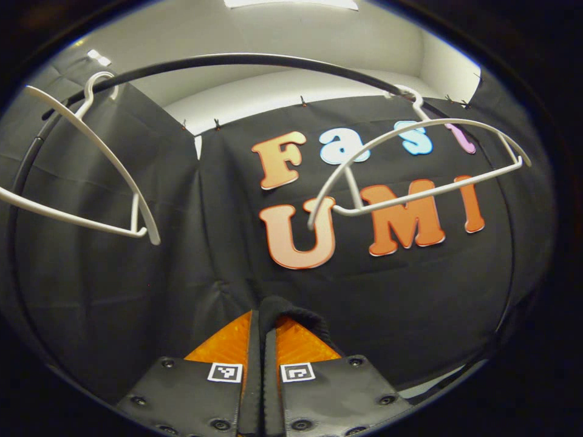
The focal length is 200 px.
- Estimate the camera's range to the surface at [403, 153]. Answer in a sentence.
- It's 785 millimetres away.
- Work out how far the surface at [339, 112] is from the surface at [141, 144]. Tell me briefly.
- 1018 millimetres
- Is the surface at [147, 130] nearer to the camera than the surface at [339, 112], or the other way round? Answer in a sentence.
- The surface at [147, 130] is closest.
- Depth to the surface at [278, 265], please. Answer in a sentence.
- I'd estimate 823 millimetres.
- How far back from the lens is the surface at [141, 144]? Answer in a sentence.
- That's 567 millimetres.
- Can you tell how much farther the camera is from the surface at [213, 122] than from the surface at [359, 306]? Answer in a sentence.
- I'd say 500 millimetres.
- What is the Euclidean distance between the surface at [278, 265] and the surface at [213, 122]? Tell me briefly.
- About 1191 millimetres, straight-line.
